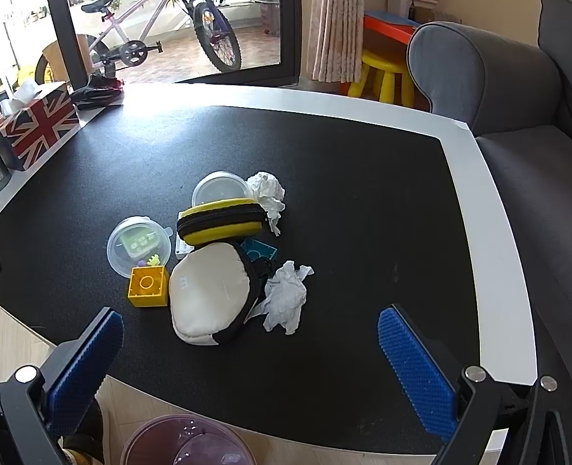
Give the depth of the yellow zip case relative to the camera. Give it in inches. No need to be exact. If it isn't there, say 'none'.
About 9 in.
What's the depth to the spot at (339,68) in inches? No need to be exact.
About 50 in.
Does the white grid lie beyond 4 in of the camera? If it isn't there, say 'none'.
none
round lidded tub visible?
Yes.
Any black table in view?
Yes.
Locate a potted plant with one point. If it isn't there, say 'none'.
none
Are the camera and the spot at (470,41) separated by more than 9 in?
Yes.
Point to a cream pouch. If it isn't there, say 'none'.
(212,294)
